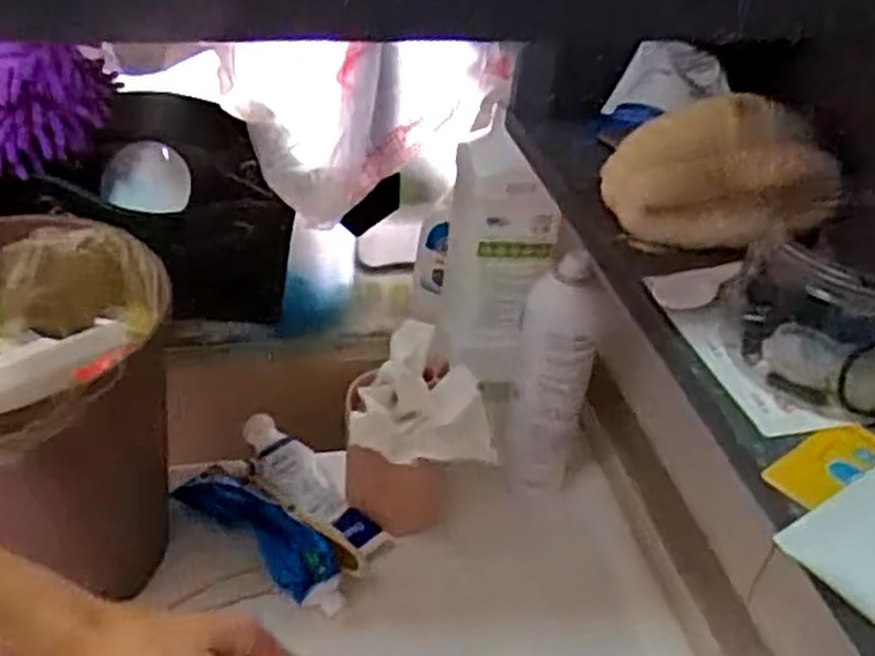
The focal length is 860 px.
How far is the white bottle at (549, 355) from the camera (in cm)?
68.3
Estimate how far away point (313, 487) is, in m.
0.713
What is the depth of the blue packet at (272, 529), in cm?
68.3
